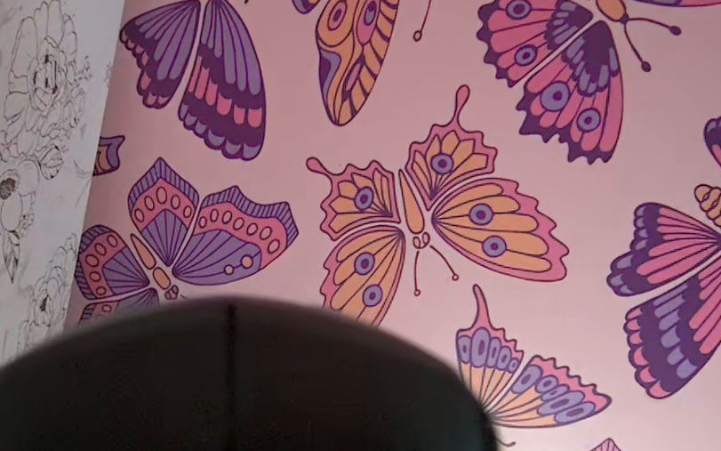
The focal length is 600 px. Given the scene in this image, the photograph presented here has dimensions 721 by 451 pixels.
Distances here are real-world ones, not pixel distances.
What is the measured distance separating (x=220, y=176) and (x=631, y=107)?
1.238ft

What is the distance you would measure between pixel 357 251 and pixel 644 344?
282mm

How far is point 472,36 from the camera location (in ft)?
1.95

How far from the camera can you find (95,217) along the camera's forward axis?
0.60m

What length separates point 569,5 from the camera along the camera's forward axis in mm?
595

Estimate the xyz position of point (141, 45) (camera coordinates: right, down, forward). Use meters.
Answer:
(-0.220, -0.168, 0.576)

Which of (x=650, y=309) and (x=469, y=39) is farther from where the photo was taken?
(x=650, y=309)

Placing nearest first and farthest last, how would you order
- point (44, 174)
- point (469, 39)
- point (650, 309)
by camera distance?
point (44, 174)
point (469, 39)
point (650, 309)

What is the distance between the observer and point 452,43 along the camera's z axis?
0.59m

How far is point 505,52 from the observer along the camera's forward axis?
1.960ft

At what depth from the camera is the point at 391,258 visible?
2.026ft

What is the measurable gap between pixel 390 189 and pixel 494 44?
0.15m

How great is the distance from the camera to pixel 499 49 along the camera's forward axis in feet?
1.96

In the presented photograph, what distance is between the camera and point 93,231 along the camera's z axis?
59.7 cm

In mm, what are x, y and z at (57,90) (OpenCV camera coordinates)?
(-237, -99, 433)

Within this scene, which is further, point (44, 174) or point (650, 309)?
point (650, 309)

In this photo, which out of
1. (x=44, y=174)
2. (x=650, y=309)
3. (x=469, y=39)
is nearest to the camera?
(x=44, y=174)

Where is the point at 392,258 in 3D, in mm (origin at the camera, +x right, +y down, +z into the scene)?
(24, 32, 617)

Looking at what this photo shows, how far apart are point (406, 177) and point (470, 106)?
0.269 feet

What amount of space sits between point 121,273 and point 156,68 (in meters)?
0.20

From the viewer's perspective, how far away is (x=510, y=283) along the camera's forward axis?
62.7 cm

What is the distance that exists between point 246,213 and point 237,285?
0.07m
